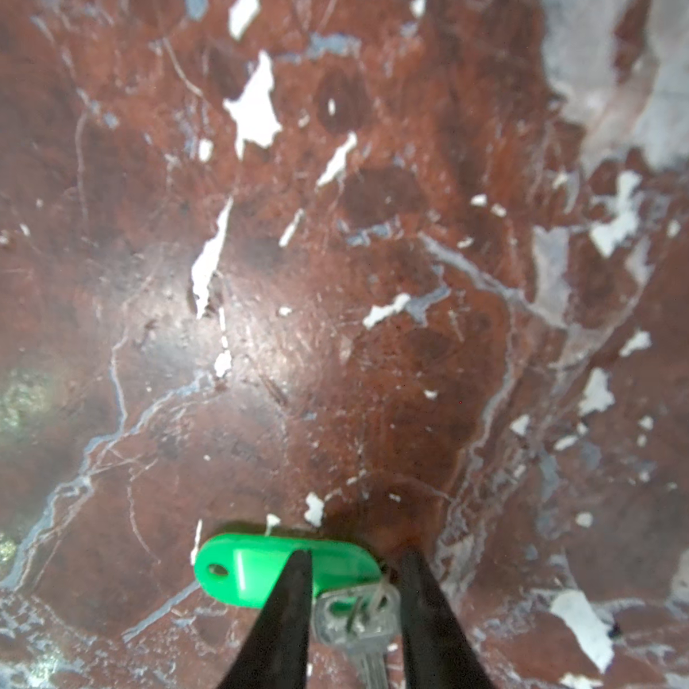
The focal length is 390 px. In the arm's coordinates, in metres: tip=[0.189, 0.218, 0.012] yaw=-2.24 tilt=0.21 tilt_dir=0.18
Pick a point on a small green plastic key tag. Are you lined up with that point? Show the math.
Small green plastic key tag: pixel (240, 561)
Spot straight below the gripper: (347, 566)
Error right in the image: about -0.028 m
Error up in the image: about -0.003 m
Image right, in the arm's axes = (cos(yaw), sin(yaw)) = (cos(-2.24), sin(-2.24)) = (-0.620, -0.784)
Image up, in the arm's axes = (-sin(yaw), cos(yaw)) = (0.784, -0.620)
Move = error right * image right + error up * image up = -0.028 * (-0.620, -0.784) + (-0.003) * (0.784, -0.620) = (0.015, 0.024) m
New position = tip + move = (0.189, 0.218) + (0.015, 0.024) = (0.204, 0.242) m
Length of the move = sqrt(0.015^2 + 0.024^2) = 0.028 m
Lined up (within 0.02 m)? 0.028 >= 0.02, so no
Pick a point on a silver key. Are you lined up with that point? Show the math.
Silver key: pixel (355, 615)
Spot straight below the gripper: (347, 566)
Error right in the image: about 0.002 m
Error up in the image: about -0.011 m
Image right, in the arm's axes = (cos(yaw), sin(yaw)) = (cos(-2.24), sin(-2.24)) = (-0.620, -0.784)
Image up, in the arm's axes = (-sin(yaw), cos(yaw)) = (0.784, -0.620)
Move = error right * image right + error up * image up = 0.002 * (-0.620, -0.784) + (-0.011) * (0.784, -0.620) = (-0.010, 0.005) m
New position = tip + move = (0.189, 0.218) + (-0.010, 0.005) = (0.179, 0.223) m
Length of the move = sqrt((-0.010)^2 + 0.005^2) = 0.011 m
Lined up (within 0.02 m)? 0.011 < 0.02, so yes
